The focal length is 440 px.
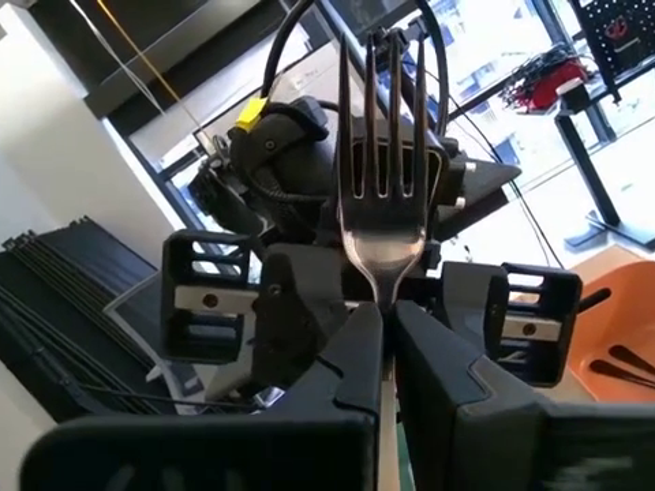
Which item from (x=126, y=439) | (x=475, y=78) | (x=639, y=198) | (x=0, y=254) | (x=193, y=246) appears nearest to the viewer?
(x=126, y=439)

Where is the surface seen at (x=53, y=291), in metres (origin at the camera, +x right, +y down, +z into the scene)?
(-1.674, 0.280, 2.764)

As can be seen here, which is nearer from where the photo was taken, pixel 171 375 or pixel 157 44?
pixel 171 375

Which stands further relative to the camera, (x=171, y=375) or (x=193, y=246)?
(x=171, y=375)

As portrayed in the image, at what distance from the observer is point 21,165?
10.799 feet

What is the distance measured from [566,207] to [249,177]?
120.09 inches

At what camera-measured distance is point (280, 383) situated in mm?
180

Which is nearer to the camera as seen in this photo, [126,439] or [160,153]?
[126,439]

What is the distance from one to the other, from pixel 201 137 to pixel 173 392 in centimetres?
179.3

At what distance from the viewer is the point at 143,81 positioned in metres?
3.229

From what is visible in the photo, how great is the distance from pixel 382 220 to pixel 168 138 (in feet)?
11.670

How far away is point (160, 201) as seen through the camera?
342.4 cm

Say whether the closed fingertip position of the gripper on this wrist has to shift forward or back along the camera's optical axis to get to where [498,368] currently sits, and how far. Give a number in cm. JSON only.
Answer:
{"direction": "back", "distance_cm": 3.9}

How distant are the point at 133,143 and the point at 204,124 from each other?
2.015 ft

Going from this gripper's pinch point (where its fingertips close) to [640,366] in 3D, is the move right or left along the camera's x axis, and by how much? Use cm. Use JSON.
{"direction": "right", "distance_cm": 31.0}

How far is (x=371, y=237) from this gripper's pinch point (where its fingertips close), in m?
0.021

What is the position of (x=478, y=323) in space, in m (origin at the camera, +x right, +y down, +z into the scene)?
(0.056, 0.029, 0.161)

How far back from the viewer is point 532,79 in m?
2.233

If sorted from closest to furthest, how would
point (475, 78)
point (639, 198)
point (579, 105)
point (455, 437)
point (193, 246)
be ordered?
1. point (455, 437)
2. point (193, 246)
3. point (579, 105)
4. point (639, 198)
5. point (475, 78)

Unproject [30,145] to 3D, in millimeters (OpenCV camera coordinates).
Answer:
(-2152, -728, 3274)

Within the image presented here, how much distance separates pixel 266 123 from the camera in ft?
0.823

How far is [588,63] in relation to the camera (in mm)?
1992

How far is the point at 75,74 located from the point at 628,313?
3785 millimetres

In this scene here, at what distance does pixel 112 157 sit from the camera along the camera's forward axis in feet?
10.833

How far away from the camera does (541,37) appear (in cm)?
314.7

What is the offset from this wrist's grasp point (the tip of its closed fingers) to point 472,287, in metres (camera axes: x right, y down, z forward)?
(0.044, -0.002, 0.068)

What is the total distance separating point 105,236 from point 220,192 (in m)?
3.199
